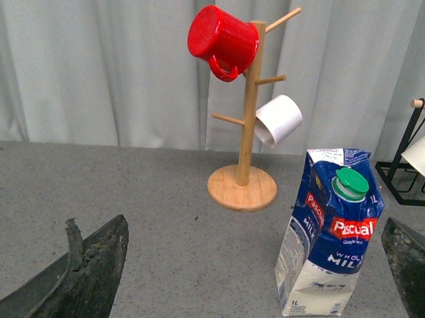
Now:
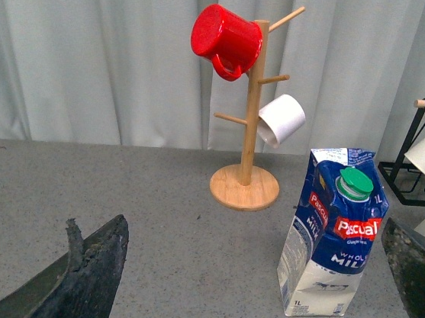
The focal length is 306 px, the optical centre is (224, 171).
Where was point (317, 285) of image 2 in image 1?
[314, 285]
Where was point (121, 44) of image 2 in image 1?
[118, 45]
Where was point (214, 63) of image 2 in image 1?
[211, 64]
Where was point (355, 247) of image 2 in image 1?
[351, 247]
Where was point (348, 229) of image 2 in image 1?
[344, 230]
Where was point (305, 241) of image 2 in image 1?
[302, 241]
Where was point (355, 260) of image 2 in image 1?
[352, 260]
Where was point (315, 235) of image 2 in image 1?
[312, 235]
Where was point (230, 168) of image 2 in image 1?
[227, 169]
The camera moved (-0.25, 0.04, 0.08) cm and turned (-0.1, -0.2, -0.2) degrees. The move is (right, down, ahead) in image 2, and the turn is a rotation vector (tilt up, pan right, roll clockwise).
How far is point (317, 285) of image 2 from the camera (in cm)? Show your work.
Same point in image 1: (314, 285)
Lens distortion: small
Without the rotation = (314, 285) rotated by (0.1, 0.2, 0.2) degrees = (315, 285)
Parallax in x = 315 - 317 = -2 px, too small to triangulate
Depth by eye ≈ 32.8 cm
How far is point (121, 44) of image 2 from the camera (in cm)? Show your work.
Same point in image 1: (118, 45)
Lens distortion: small
Without the rotation = (118, 45) rotated by (0.1, 0.2, 0.2) degrees = (120, 44)
Parallax in x = 120 - 121 = -1 px, too small to triangulate
Depth by eye ≈ 58.1 cm
